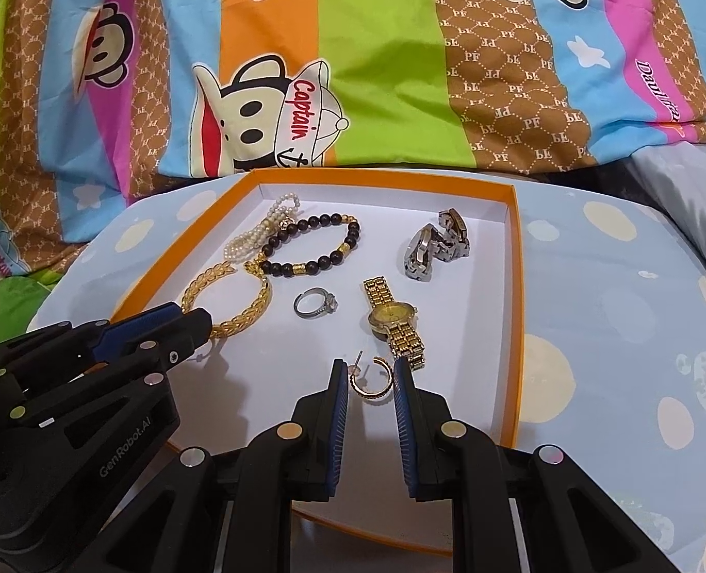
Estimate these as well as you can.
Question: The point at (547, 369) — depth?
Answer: Somewhere near 12.6 cm.

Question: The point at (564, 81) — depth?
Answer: Somewhere near 25.9 cm.

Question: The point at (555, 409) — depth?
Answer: Somewhere near 11.2 cm.

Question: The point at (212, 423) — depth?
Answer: Somewhere near 13.3 cm.

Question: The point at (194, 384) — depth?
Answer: Somewhere near 15.0 cm.

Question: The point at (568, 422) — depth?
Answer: Somewhere near 10.6 cm.

